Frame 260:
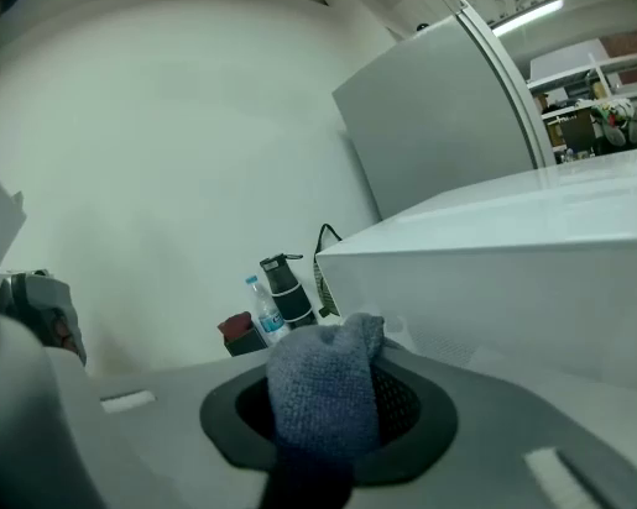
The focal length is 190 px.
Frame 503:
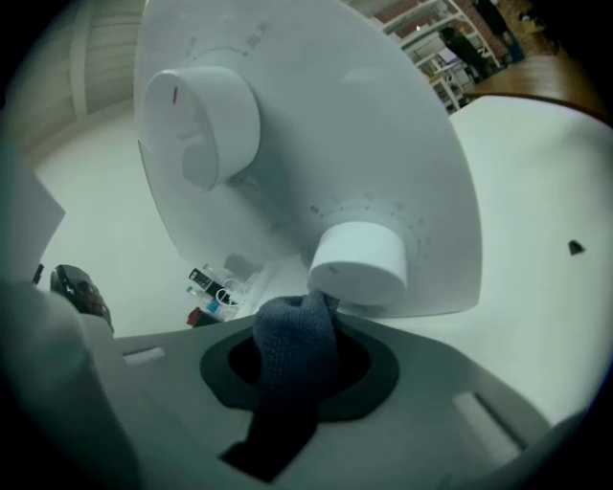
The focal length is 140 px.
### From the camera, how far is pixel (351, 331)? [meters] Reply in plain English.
The camera's distance to pixel (351, 331) comes out to 0.071 m.

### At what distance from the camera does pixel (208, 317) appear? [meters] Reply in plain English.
The camera depth at pixel (208, 317) is 0.501 m.

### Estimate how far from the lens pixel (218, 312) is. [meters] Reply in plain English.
Relative to the camera, pixel (218, 312) sits at a depth of 0.572 m.

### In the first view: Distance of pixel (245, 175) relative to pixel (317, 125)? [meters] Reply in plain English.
Measured in 3D, the distance from pixel (317, 125) to pixel (245, 175) is 0.389 m.

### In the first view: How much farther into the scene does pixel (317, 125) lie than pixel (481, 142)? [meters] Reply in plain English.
Seen from the camera, pixel (317, 125) lies further off than pixel (481, 142) by about 0.347 m.

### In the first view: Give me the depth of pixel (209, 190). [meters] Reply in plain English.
The range from the camera to pixel (209, 190) is 0.504 m.

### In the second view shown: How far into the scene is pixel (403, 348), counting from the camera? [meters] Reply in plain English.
The range from the camera to pixel (403, 348) is 0.051 m.

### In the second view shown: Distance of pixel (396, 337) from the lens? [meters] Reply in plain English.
Looking through the camera, pixel (396, 337) is about 0.061 m away.

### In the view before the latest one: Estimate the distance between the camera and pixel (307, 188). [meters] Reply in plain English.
Pixel (307, 188) is at a depth of 0.650 m.

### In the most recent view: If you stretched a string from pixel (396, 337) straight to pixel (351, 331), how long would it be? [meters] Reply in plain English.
Measured in 3D, the distance from pixel (396, 337) to pixel (351, 331) is 0.024 m.

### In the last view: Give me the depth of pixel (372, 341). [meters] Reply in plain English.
The range from the camera to pixel (372, 341) is 0.062 m.

